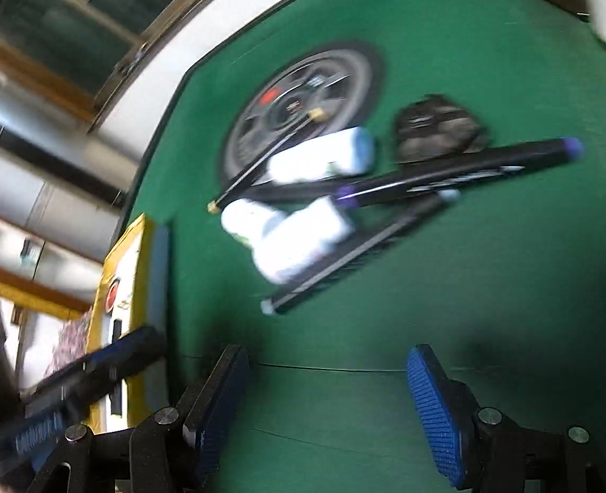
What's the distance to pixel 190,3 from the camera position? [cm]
104.4 centimetres
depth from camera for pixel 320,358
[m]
0.190 metres
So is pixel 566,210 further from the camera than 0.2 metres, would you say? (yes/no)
No
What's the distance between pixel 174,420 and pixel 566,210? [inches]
7.5 inches
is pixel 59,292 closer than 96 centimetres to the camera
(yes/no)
No
